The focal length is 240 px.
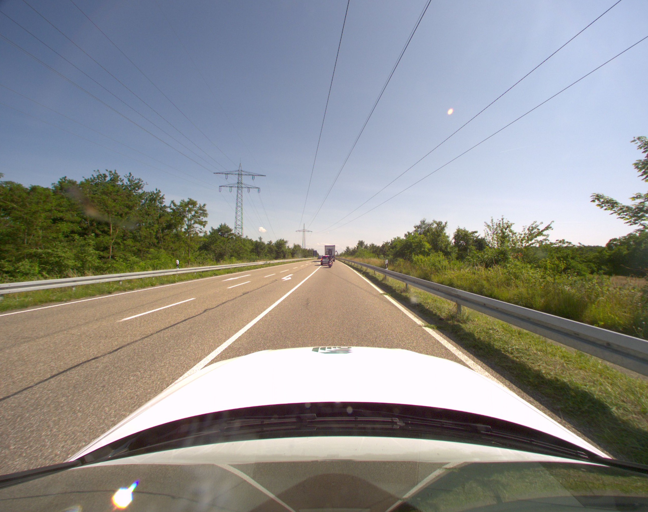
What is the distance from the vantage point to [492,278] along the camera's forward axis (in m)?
10.4

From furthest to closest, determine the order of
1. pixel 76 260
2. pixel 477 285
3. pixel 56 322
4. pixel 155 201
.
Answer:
pixel 155 201 → pixel 76 260 → pixel 477 285 → pixel 56 322

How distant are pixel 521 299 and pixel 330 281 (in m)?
8.93

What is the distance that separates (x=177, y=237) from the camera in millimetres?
29814

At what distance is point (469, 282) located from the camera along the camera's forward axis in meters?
11.2

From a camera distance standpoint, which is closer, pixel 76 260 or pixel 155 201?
pixel 76 260

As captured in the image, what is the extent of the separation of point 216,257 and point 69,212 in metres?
20.3

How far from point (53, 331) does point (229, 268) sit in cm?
1861

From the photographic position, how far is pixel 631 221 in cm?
777

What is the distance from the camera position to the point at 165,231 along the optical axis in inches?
1204

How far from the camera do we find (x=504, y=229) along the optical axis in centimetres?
1806

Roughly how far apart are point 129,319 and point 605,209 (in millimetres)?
14769

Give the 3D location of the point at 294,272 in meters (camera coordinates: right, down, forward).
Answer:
(-3.21, 1.62, 22.66)

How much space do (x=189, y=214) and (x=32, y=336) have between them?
1075 inches

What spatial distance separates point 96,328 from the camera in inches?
207

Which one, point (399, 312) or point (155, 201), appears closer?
point (399, 312)

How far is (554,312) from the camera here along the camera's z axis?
6757 mm

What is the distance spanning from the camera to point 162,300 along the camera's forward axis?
8501 mm

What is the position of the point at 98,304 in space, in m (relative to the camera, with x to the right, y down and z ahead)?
(-7.50, 1.62, 7.91)

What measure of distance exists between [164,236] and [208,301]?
2712cm

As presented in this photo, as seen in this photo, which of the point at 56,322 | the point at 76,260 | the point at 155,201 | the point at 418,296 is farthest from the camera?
the point at 155,201

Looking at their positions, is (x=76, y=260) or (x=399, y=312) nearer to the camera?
(x=399, y=312)

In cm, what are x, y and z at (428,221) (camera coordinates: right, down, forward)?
(1634, -527, 3965)
